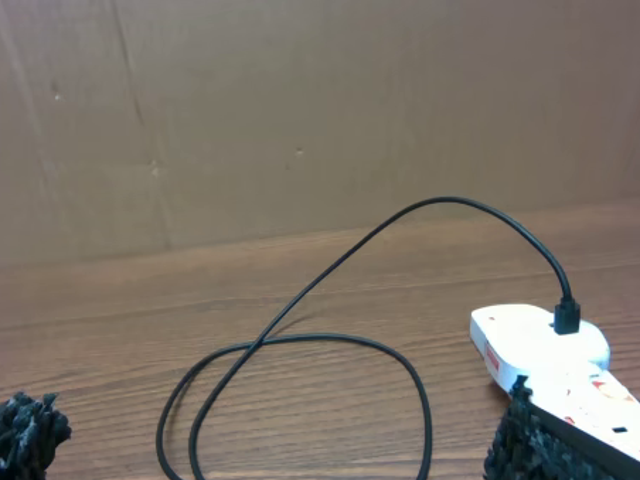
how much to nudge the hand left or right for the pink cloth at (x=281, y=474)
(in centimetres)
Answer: pink cloth not visible
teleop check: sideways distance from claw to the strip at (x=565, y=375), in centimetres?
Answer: 17.7 right
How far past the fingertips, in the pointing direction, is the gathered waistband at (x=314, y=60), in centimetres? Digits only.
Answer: can't see any gathered waistband
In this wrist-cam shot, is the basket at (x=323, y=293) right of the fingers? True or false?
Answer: can't see any basket
